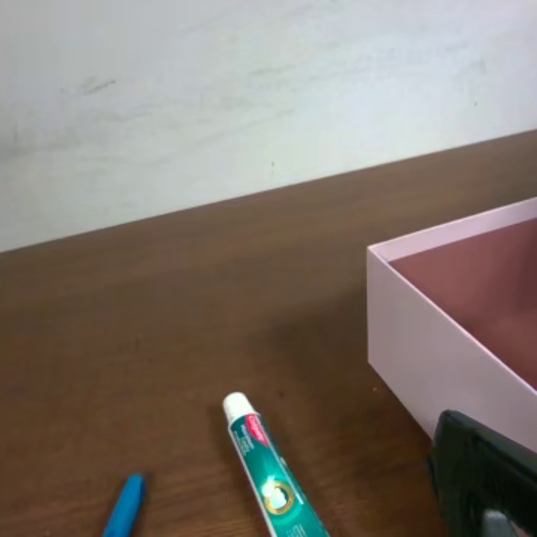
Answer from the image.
Q1. How far is it, along the gripper's heading, from the fingertips to the toothpaste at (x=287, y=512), in centimetres? Number only.
A1. 8.9

Q2. In the wrist cam view, is the toothpaste up or down from where the gripper points, and by how much, in centimetres? Number only. Use signs: + is up.
A2. -13.7

Q3. Tell me the sideways offset of the toothpaste relative to the end effector. Answer in centimetres. Number only. Positive means right.
A3. +4.2

